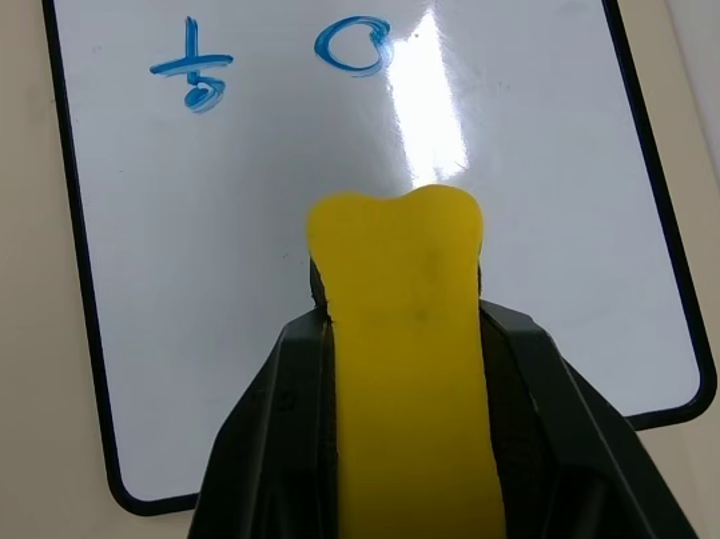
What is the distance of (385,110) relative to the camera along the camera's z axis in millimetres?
175

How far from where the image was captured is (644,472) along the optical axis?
0.061 meters

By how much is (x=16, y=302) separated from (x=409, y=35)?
162mm

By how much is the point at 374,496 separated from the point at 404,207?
0.045 m

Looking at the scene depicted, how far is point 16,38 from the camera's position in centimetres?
19.5

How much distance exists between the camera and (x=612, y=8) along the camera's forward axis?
0.175m

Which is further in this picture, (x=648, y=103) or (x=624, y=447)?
(x=648, y=103)

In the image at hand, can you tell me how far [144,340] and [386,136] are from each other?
0.106 metres

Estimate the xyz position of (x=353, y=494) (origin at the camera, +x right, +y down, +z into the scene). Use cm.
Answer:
(-0.1, 3.1, 7.2)

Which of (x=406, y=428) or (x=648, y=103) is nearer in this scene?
(x=406, y=428)

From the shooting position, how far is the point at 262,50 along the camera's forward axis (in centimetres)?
17.9

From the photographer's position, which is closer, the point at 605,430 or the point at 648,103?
the point at 605,430

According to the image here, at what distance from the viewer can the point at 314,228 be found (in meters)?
0.089

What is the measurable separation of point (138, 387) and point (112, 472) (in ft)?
0.097

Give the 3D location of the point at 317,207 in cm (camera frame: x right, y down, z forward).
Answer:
(-0.7, -1.0, 9.0)

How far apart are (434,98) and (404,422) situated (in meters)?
0.127

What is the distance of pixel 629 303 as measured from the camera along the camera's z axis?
0.550 feet

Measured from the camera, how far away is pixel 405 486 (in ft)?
0.238

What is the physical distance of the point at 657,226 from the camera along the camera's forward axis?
16.8cm

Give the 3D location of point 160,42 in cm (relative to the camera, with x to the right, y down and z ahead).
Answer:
(-6.9, -7.9, 18.1)

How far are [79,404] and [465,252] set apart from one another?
15.9cm
